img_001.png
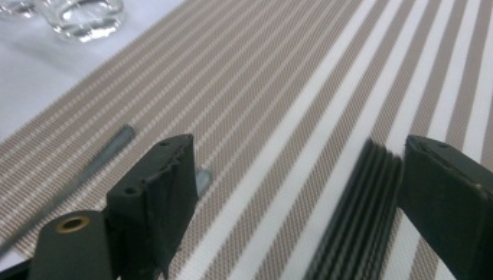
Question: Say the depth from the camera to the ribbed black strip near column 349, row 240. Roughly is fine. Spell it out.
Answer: six inches

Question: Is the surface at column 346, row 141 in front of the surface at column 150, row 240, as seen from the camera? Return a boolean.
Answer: false

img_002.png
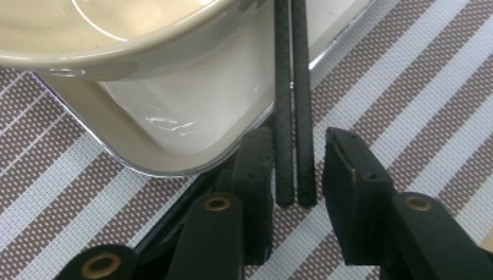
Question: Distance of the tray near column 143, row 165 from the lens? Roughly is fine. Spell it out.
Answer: five inches

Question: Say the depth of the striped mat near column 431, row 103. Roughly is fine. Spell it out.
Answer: five inches

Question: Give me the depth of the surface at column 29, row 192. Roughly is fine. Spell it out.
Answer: five inches

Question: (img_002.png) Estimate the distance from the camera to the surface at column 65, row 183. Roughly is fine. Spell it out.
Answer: five inches

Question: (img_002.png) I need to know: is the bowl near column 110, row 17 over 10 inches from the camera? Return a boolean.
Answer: false

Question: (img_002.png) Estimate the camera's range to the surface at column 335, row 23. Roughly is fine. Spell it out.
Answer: five inches

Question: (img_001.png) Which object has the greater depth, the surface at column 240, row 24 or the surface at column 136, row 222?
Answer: the surface at column 240, row 24

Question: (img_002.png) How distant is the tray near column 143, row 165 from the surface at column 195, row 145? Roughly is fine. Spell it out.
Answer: one inch

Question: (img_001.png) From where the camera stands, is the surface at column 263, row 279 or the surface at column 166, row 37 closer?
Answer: the surface at column 263, row 279

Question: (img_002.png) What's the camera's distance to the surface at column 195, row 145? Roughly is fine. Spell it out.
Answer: five inches

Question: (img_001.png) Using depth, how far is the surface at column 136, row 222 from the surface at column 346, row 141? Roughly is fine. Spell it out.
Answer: six inches

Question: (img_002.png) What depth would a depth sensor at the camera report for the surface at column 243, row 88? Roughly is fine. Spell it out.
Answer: five inches

